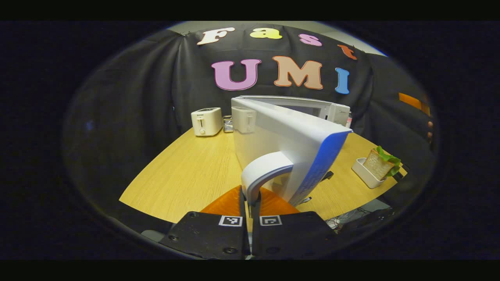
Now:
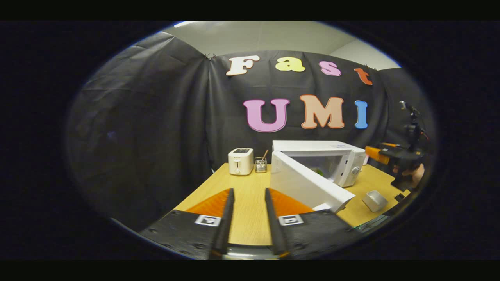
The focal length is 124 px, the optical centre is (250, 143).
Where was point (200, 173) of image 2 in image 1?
[167, 139]
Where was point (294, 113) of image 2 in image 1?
[266, 72]
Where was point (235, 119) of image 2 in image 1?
[203, 81]
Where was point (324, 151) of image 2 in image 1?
[295, 103]
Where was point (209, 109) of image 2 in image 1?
[176, 73]
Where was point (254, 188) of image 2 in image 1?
[219, 148]
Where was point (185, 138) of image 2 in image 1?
[150, 105]
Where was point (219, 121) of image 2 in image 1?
[185, 84]
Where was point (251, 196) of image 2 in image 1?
[214, 157]
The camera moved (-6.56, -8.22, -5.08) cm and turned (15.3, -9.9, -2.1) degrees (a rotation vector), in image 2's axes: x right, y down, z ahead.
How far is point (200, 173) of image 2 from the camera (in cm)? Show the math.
In image 1: (167, 139)
Lens distortion: too large to triangulate
Estimated depth: about 90.2 cm
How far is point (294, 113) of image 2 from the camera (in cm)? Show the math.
In image 1: (266, 72)
Lens distortion: too large to triangulate
Estimated depth: about 81.3 cm
